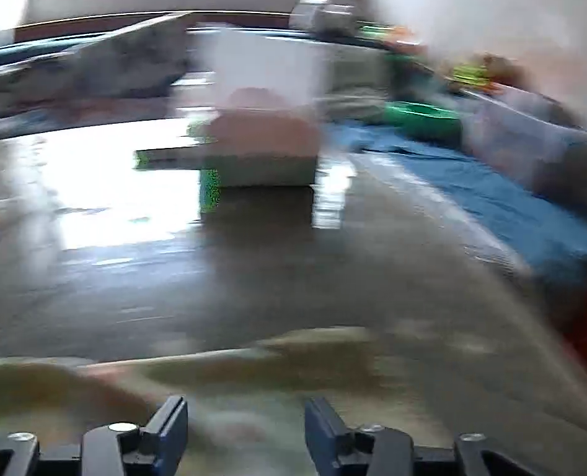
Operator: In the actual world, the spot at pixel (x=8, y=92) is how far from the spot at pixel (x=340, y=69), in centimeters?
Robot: ~142.1 cm
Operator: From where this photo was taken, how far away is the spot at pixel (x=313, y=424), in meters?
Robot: ~0.112 m
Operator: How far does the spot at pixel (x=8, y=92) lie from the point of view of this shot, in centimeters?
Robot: ~155.0 cm
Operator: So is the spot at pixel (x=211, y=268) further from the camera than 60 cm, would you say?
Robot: no
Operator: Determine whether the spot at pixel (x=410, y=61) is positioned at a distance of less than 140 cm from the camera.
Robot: no
